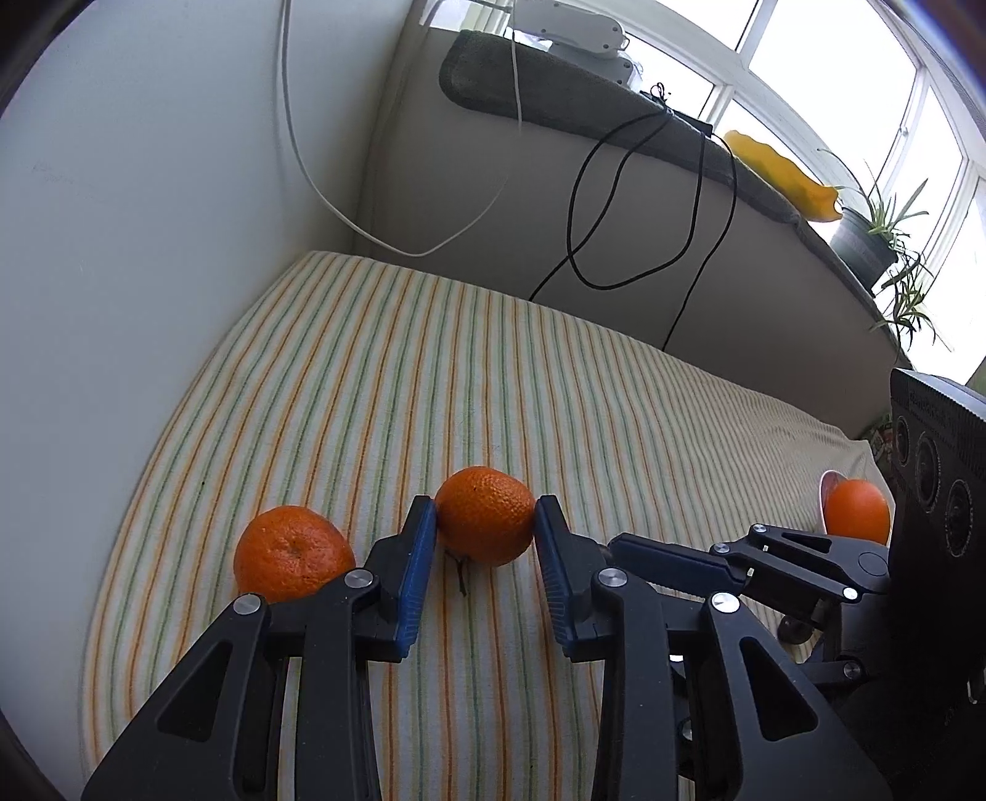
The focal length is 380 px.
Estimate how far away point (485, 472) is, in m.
0.128
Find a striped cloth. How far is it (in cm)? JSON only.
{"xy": [382, 370], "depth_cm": 18.0}
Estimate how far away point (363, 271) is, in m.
0.225
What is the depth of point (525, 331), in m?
0.237
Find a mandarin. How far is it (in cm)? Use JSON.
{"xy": [485, 515], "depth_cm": 11.7}
